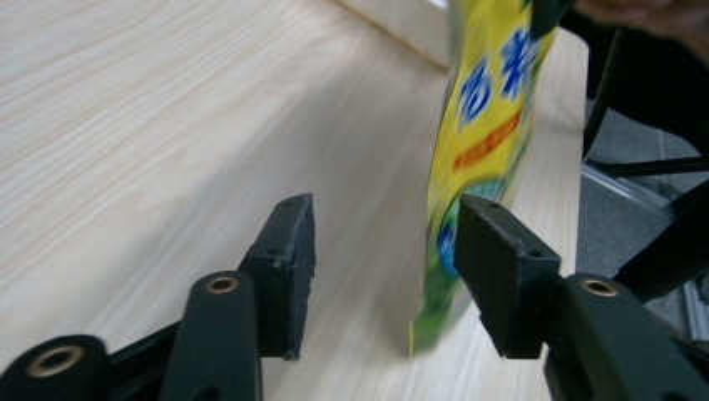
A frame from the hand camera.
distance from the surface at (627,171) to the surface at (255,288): 63.8 inches.
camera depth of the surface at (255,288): 2.9 inches.
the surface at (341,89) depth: 11.4 inches.
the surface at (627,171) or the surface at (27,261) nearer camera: The surface at (27,261).
